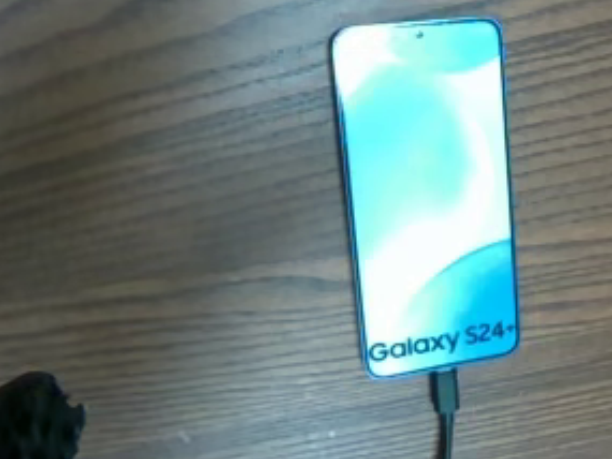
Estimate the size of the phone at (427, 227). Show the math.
Real size ~ 15.5 cm
Edge pixels: (415, 24), (436, 366)
Size in pixels = sqrt((436 - 415)**2 + (366 - 24)**2) = 343 px
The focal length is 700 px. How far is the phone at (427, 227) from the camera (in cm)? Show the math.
Depth = focal length * real size / size in pixels = 700 * 15.5 / 343 = 31.6 cm
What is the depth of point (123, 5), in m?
0.275
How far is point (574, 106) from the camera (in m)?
0.331
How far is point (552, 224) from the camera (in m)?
0.338
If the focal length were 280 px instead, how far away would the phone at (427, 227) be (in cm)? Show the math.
Depth = focal length * real size / size in pixels = 280 * 15.5 / 343 = 12.7 cm
